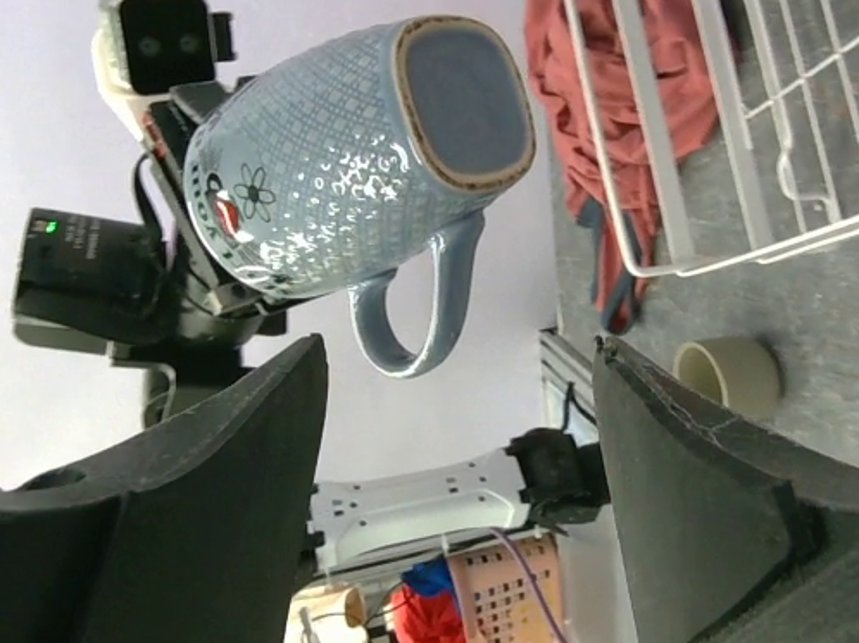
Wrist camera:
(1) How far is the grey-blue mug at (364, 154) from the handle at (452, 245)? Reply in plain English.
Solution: About 0.03 m.
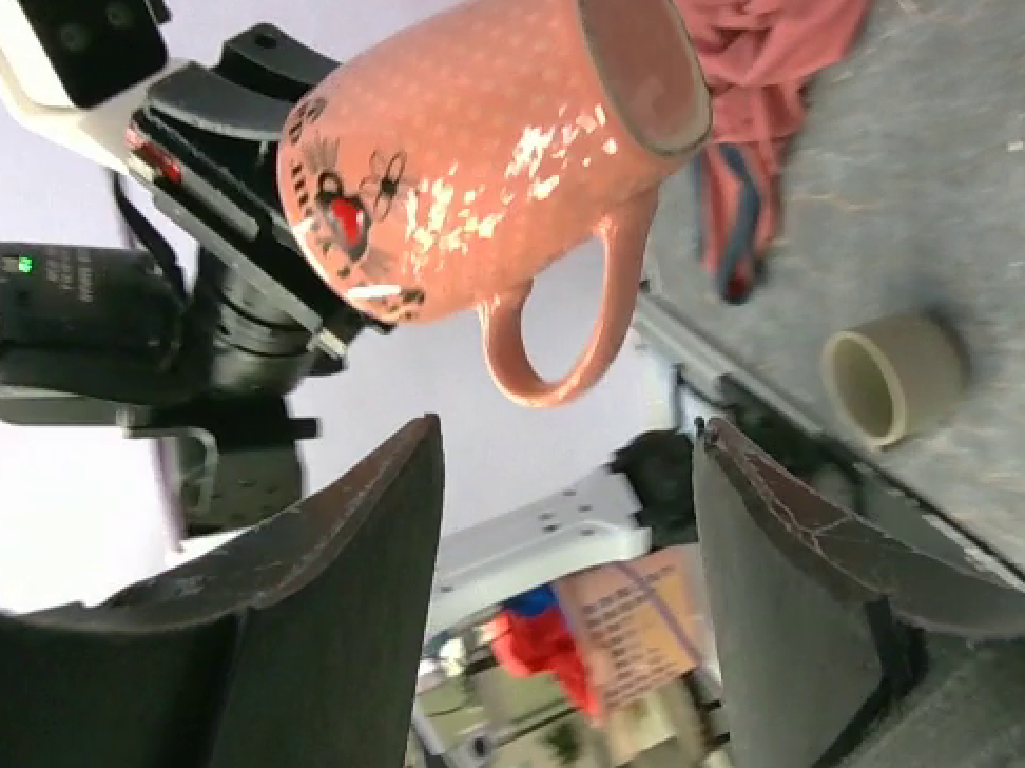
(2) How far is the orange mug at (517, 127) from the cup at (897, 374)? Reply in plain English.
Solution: About 0.32 m.
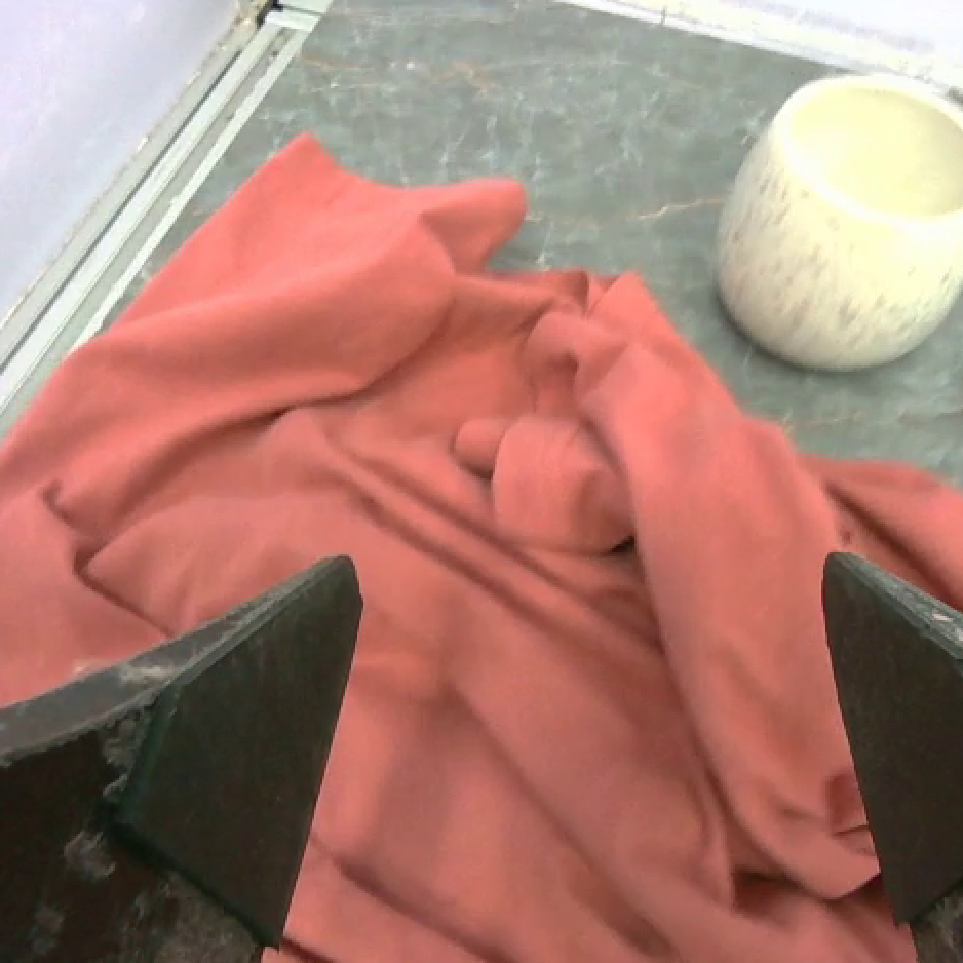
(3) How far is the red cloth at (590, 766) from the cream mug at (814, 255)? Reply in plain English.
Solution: About 0.18 m.
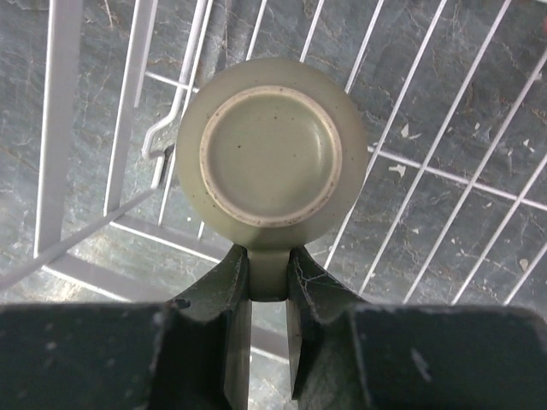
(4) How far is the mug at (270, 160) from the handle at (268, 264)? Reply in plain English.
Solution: About 0.03 m.
